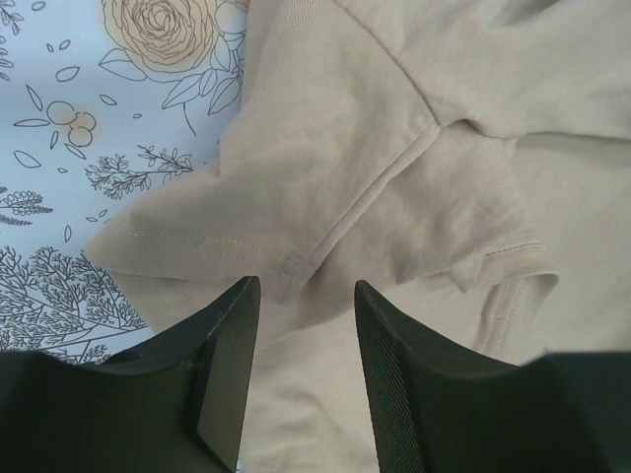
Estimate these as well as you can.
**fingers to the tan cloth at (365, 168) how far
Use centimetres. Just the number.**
5.2

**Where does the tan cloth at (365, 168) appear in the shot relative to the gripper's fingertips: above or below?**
above

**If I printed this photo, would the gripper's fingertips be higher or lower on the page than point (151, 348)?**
higher

